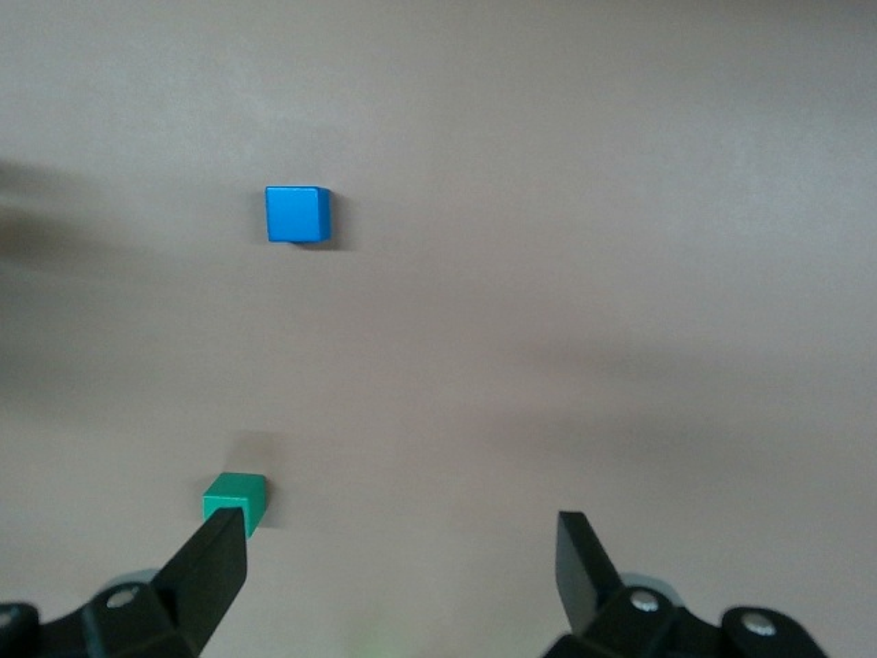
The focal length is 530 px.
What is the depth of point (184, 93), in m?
0.50
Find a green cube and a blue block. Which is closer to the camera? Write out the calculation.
Green cube: at (233, 490), depth ≈ 56.3 cm
Blue block: at (299, 218), depth ≈ 48.1 cm
Compare the depths: 48.1 < 56.3
Closer: blue block
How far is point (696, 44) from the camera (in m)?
0.49
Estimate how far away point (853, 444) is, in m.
0.59
